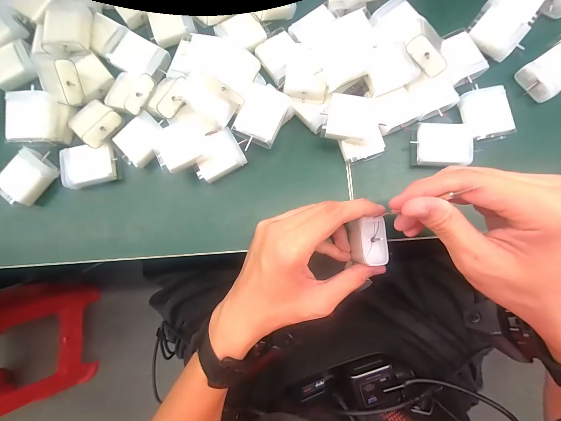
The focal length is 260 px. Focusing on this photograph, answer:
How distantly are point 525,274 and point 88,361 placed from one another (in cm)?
129.9

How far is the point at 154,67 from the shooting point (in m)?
0.290

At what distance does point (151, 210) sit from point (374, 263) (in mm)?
230

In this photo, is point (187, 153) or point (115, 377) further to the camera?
point (115, 377)

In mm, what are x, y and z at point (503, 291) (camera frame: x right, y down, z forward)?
(144, 52, 170)

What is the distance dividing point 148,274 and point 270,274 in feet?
1.123

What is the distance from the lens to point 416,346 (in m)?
0.397

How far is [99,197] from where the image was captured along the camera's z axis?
28.2cm

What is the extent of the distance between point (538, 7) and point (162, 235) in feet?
1.527

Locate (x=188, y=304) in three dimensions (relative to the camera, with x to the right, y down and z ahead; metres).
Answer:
(-0.148, 0.150, 0.420)

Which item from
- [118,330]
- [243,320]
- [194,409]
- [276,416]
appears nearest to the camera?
[243,320]

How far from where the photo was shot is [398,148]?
280 millimetres

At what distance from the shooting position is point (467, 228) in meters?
0.165

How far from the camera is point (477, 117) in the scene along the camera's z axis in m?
0.268

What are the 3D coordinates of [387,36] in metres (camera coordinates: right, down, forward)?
(0.104, -0.170, 0.257)

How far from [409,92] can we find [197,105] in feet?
0.702

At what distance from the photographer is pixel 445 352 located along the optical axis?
382 mm

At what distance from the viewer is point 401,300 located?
1.387 feet

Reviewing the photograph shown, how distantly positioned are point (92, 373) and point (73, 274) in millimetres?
428

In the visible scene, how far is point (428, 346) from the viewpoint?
39.2cm

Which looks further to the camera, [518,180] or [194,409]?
[194,409]

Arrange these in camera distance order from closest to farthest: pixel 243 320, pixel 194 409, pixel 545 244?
pixel 545 244
pixel 243 320
pixel 194 409
